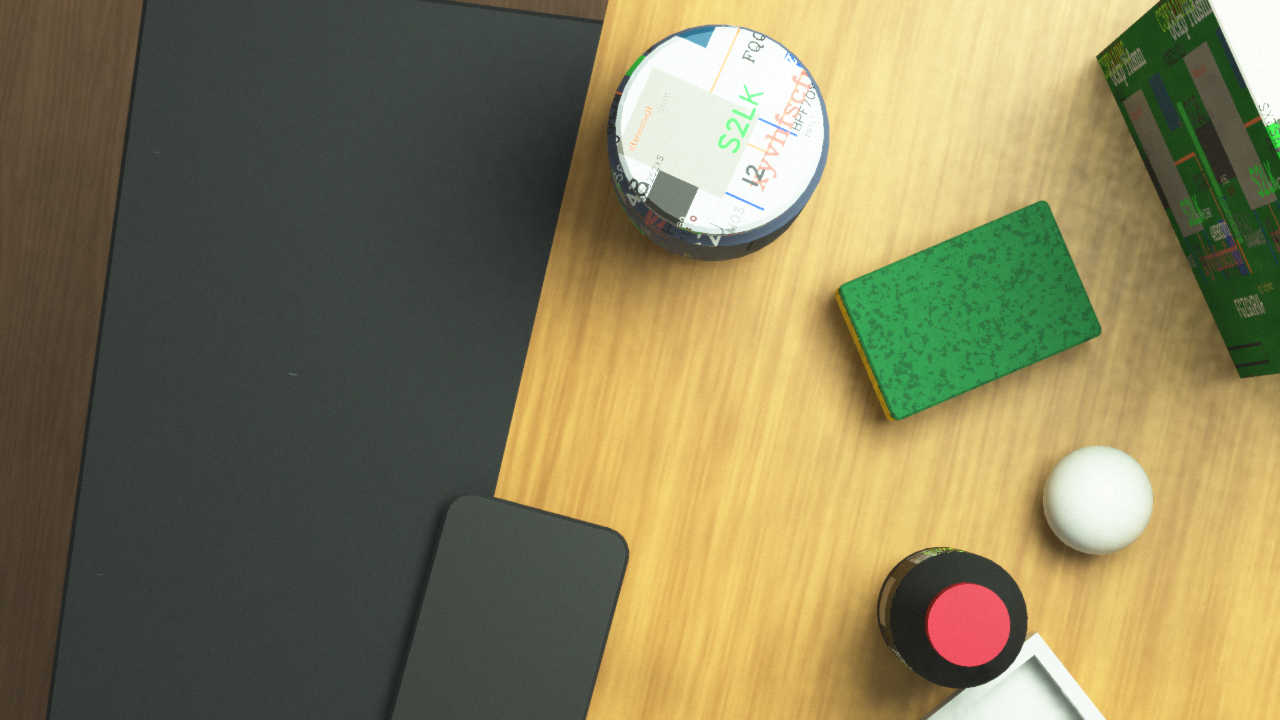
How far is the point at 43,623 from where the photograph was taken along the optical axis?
86.69 inches

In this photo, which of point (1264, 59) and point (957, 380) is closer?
point (1264, 59)

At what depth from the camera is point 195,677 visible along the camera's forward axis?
1.287 meters

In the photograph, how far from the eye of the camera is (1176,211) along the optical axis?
126.9 centimetres

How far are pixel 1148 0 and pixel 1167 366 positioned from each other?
14.7 cm

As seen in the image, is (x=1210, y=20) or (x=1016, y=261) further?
(x=1016, y=261)

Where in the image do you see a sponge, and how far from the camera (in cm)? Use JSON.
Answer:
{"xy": [967, 311], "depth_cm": 125.8}

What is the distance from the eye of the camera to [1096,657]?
1.287 meters

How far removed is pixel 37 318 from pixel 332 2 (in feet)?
3.165

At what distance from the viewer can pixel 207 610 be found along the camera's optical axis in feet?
4.224

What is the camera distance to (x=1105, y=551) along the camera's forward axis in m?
1.259

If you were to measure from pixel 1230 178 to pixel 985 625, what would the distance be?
0.184 meters

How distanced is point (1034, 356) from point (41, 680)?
1119 millimetres

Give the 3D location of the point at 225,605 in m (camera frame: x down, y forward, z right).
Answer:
(0.098, 1.288, -0.165)

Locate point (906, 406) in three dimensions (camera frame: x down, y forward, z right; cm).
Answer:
(1.8, 125.7, 10.4)

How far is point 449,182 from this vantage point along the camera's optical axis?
1293 mm

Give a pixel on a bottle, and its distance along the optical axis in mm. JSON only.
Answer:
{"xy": [952, 616], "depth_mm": 1178}

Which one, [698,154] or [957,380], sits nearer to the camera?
[698,154]

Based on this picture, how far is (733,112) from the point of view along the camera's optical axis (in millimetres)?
1176
